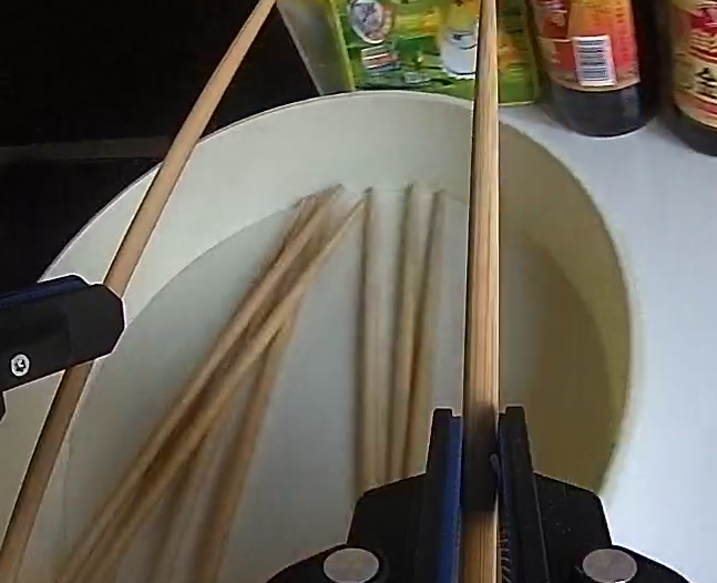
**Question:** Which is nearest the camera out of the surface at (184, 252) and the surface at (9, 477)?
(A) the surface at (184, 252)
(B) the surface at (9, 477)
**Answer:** B

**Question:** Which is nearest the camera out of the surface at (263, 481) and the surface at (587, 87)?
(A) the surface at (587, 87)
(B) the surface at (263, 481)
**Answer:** B

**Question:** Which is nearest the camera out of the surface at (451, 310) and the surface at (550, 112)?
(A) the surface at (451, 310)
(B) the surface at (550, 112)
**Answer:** A

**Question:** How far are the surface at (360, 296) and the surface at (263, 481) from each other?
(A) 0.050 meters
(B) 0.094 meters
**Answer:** B

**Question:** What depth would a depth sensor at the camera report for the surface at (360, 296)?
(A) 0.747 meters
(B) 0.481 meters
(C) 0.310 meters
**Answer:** C

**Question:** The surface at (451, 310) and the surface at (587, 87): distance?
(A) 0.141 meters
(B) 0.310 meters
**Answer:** A

